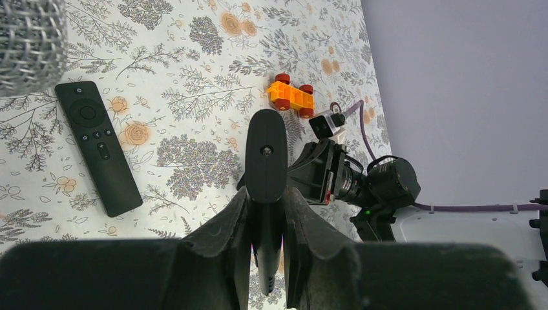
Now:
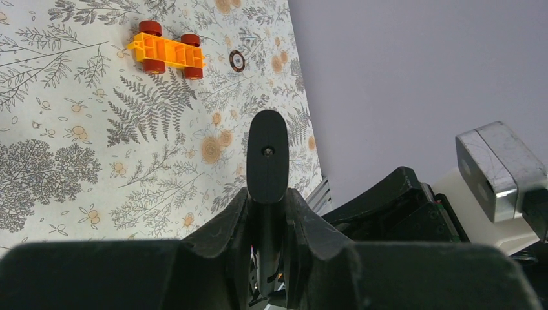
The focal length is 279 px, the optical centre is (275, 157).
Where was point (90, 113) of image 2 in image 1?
[240, 130]
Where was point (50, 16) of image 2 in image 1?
[229, 69]
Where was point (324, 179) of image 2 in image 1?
hidden
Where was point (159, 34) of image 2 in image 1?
[288, 83]
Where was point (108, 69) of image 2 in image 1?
[253, 104]
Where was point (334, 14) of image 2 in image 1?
[417, 77]
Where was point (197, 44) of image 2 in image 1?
[311, 92]
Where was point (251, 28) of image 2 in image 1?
[346, 87]
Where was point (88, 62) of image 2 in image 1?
[243, 98]
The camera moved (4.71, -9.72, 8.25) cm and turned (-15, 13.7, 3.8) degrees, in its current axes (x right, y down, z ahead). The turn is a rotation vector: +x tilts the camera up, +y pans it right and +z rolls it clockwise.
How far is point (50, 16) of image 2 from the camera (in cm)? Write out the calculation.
Match in image 1: (229, 69)
Lens distortion: small
Without the rotation = (229, 69) rotated by (15, -13.7, -3.8) degrees = (134, -26)
Disparity in x = 134 - 50 = 84 px
Pixels from centre = 134 - 275 = -141 px
Depth = (focal length * move right - pixels from centre * move ahead) / disparity = (279 * 4.71 - (-141) * 8.25) / 84 = (1314.09 - (-1163.25)) / 84 = 2477.34 / 84 = 29.5 cm
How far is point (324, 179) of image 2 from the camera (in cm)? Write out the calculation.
Match in image 1: hidden, so can't triangulate
Estimated depth: about 82.8 cm
